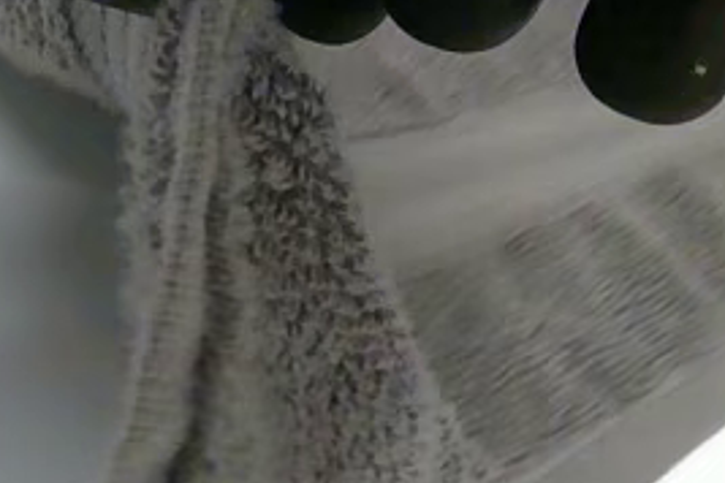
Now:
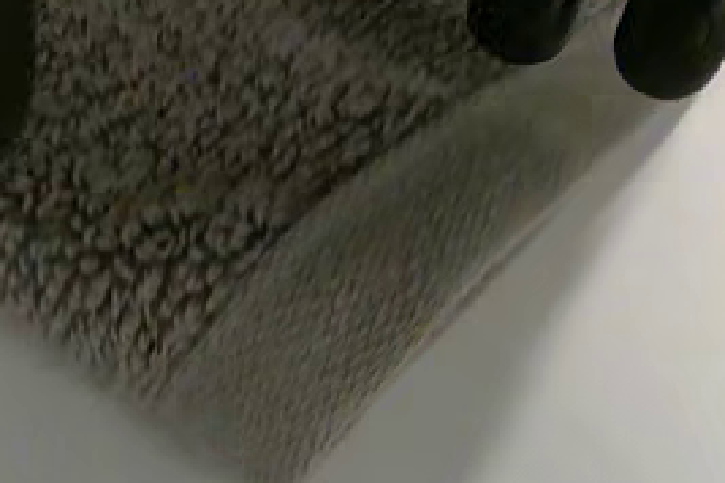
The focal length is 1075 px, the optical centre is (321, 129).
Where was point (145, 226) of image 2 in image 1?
moved
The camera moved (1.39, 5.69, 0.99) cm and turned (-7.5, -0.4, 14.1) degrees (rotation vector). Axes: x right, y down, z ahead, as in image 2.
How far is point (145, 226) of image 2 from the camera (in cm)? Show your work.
In image 1: it moved, so can't triangulate
Estimated depth ≈ 14.3 cm
